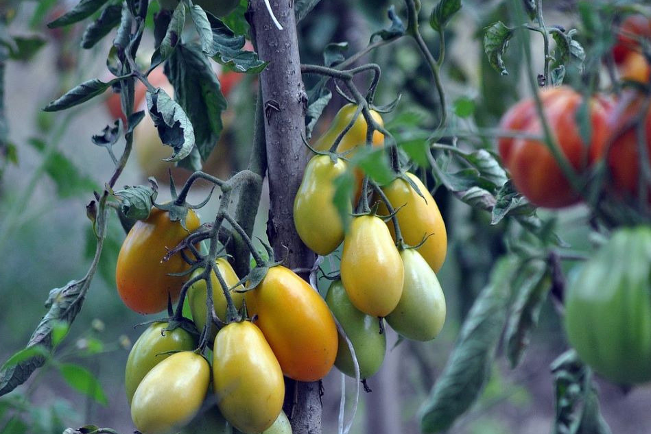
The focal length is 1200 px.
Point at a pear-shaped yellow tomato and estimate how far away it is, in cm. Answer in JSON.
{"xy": [295, 324], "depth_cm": 70.9}
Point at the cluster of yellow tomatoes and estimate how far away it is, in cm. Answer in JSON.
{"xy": [373, 247], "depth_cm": 71.0}
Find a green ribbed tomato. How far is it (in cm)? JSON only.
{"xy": [641, 305], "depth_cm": 54.1}
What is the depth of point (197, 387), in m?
0.69
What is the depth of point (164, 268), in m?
0.74
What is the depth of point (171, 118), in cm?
72.9
